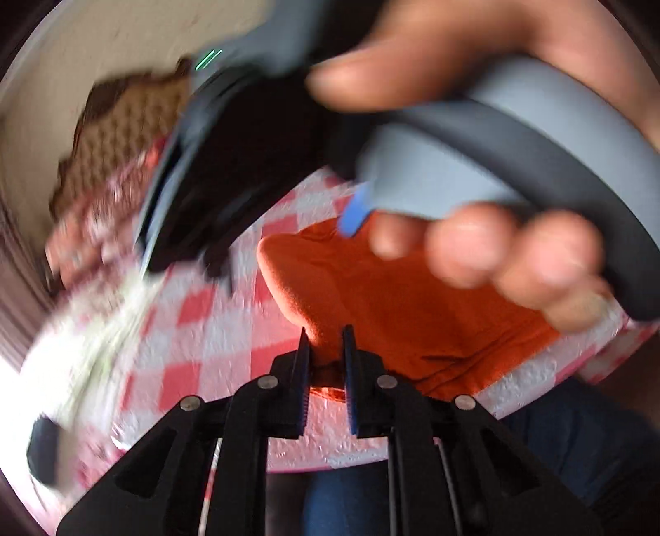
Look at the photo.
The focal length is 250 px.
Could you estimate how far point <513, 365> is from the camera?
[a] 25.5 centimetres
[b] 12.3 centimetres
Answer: b
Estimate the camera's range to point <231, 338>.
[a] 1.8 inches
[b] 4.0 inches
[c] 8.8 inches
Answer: c
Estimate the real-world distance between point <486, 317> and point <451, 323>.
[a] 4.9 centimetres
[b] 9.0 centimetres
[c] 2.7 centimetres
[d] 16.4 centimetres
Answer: c
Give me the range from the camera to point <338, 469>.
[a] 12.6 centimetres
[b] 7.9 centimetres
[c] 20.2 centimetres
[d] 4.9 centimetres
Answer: a
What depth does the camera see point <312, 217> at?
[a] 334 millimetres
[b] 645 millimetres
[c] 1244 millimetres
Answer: a
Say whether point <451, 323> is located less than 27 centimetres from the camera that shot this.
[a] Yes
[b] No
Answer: a
